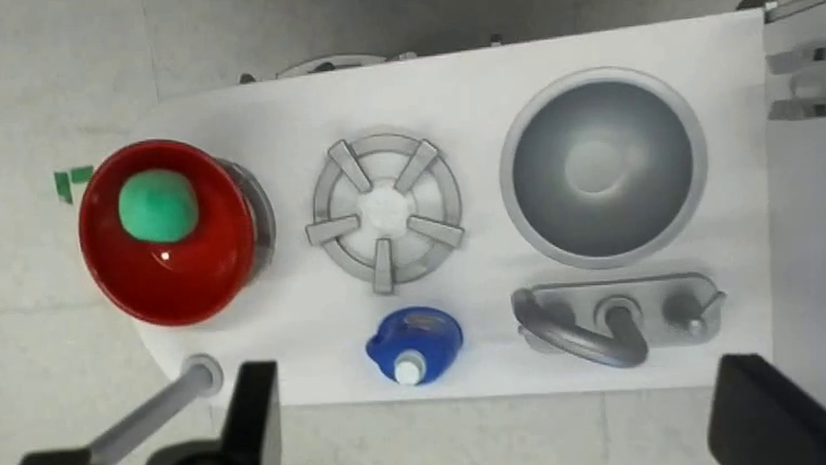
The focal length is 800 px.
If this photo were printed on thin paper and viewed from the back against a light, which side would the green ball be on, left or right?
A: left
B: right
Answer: B: right
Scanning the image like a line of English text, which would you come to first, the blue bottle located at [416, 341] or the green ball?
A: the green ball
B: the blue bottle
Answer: A: the green ball
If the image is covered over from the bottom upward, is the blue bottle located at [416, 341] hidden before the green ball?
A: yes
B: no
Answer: A: yes
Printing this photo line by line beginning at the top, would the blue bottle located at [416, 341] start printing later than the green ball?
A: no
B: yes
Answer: B: yes
